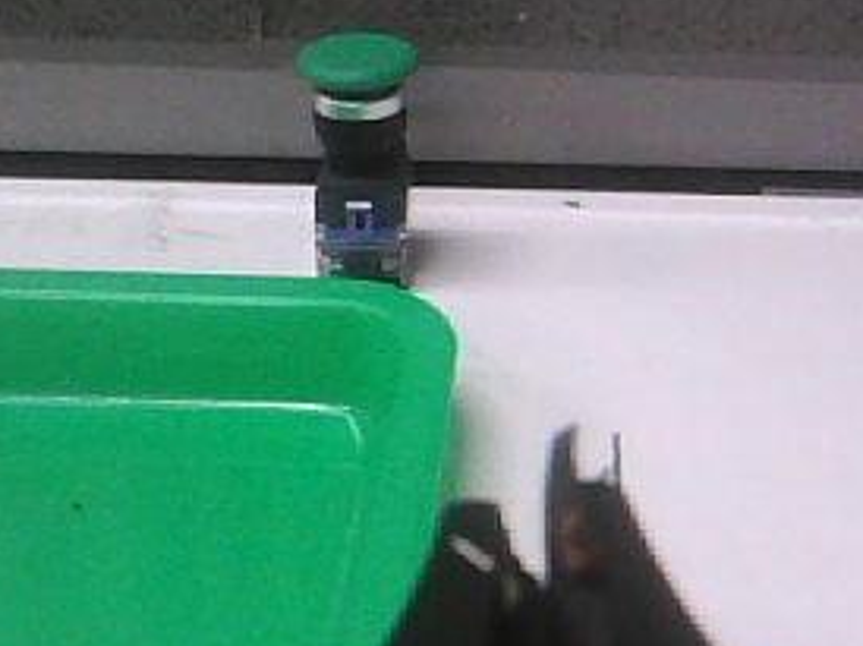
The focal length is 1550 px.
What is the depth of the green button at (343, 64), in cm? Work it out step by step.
Real size: about 3.7 cm
Edges: (297, 64), (417, 64)
Size in the image = 417 - 297 = 120 px
Distance from the camera = focal length * real size / size in the image = 1550 * 3.7 / 120 = 47.8 cm
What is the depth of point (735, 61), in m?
0.539
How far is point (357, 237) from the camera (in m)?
0.488
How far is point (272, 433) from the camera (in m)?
0.428
